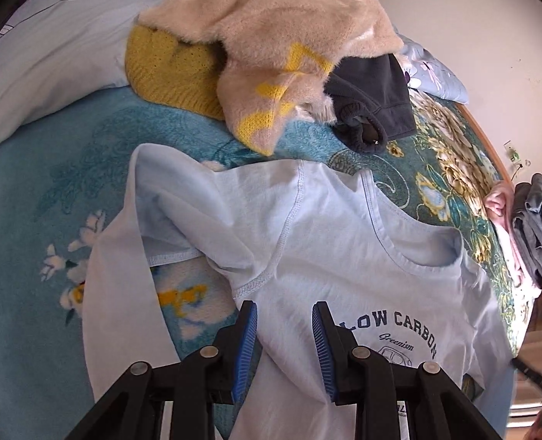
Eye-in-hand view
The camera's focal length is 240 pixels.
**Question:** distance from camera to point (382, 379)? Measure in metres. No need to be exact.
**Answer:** 0.05m

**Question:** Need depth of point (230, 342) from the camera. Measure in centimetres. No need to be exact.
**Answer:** 8cm

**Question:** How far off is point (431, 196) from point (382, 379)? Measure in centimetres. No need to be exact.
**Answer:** 35cm

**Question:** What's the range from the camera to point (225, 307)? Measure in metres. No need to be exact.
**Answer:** 0.17m

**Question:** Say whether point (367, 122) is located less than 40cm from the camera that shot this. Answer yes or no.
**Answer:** yes

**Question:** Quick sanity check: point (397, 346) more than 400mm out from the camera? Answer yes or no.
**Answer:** no

